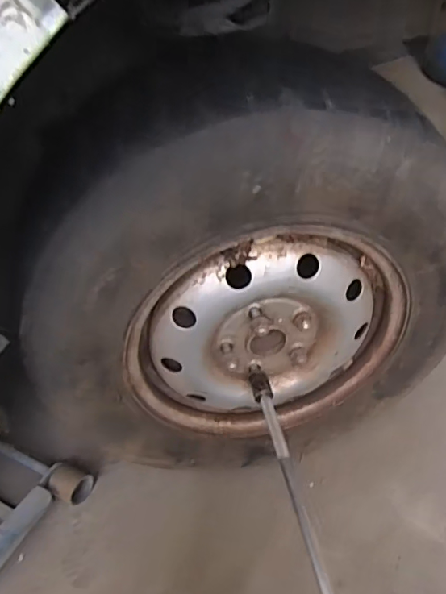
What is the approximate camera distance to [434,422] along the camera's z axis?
0.910m

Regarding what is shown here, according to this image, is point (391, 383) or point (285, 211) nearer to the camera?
point (285, 211)

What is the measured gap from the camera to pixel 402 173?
0.508 m

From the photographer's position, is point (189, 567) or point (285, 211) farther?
point (189, 567)

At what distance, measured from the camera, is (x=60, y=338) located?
55.5 centimetres

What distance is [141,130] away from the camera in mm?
481

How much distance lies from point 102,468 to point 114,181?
0.590 meters

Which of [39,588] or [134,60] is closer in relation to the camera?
[134,60]

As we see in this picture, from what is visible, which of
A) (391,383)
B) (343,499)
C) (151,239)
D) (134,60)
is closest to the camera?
(151,239)

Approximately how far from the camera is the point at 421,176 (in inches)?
20.26

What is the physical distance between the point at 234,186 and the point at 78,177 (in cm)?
13.7

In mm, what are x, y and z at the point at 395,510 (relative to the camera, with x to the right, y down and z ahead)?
(309, 383, 795)

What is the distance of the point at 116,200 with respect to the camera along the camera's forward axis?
1.608 feet

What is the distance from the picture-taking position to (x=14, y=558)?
0.783m

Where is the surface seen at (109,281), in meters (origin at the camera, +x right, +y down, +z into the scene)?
(-0.107, -0.005, 0.514)

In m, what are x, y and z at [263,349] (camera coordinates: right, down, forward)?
(0.059, 0.081, 0.686)

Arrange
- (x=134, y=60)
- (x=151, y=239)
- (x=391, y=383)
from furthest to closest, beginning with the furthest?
(x=391, y=383) → (x=134, y=60) → (x=151, y=239)

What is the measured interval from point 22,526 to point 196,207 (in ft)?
2.046

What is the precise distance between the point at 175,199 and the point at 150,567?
0.627 m

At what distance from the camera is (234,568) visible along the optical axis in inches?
29.72

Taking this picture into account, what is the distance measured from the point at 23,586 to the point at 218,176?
2.338ft

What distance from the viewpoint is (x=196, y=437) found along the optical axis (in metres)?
0.747

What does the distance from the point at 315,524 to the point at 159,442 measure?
12.51 inches
